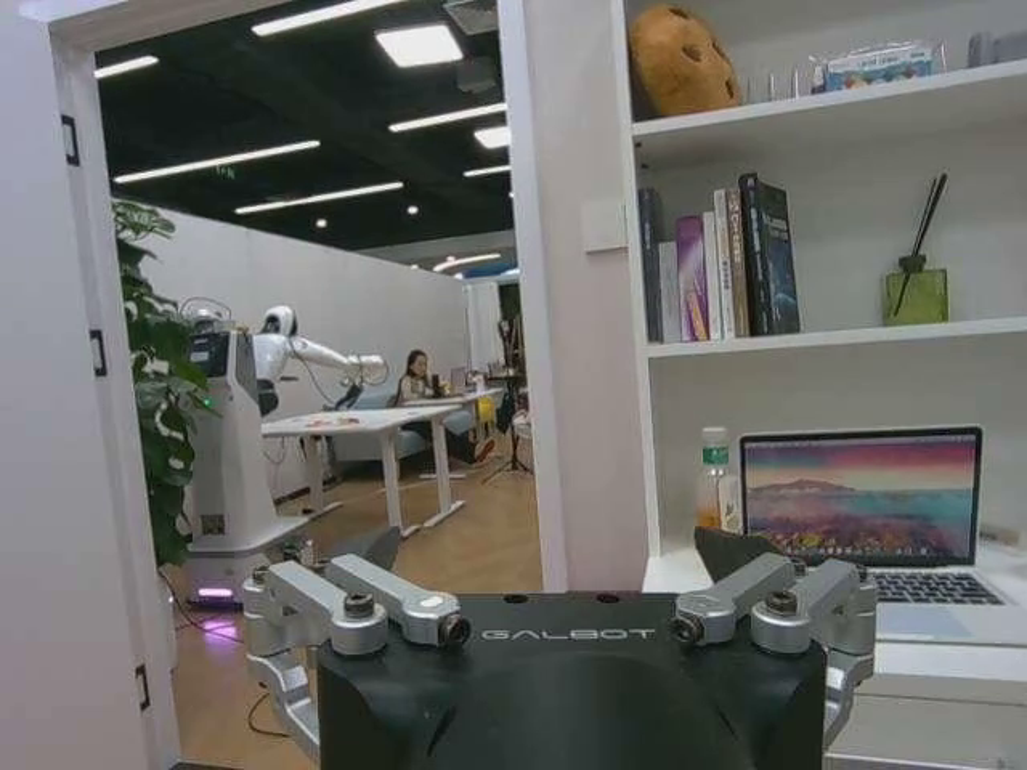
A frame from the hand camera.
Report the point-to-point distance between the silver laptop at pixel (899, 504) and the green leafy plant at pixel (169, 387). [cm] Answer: approx. 227.2 cm
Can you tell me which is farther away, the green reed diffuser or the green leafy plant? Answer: the green leafy plant
